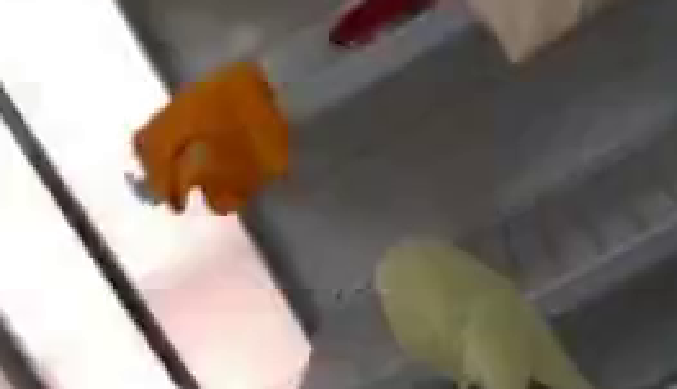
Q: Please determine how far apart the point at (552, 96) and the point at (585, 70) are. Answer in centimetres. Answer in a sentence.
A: The segment joining the point at (552, 96) and the point at (585, 70) has a length of 6.7 centimetres.
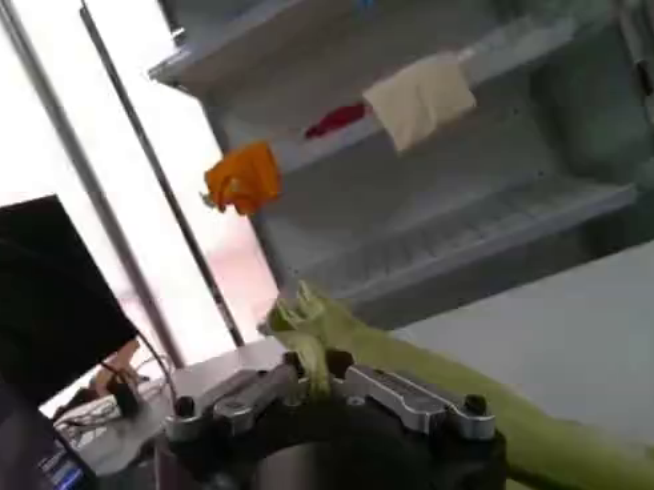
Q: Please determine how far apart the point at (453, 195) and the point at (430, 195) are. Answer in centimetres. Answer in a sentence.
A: The segment joining the point at (453, 195) and the point at (430, 195) has a length of 6.7 centimetres.
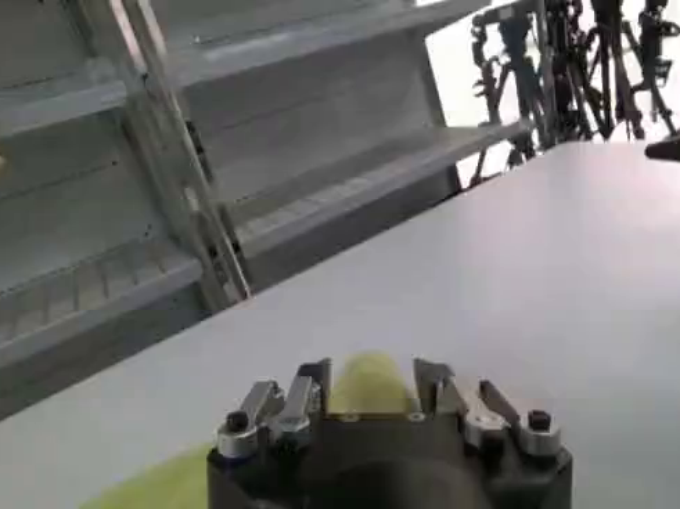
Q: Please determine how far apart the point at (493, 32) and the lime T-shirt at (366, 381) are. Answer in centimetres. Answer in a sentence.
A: The segment joining the point at (493, 32) and the lime T-shirt at (366, 381) has a length of 161.1 centimetres.
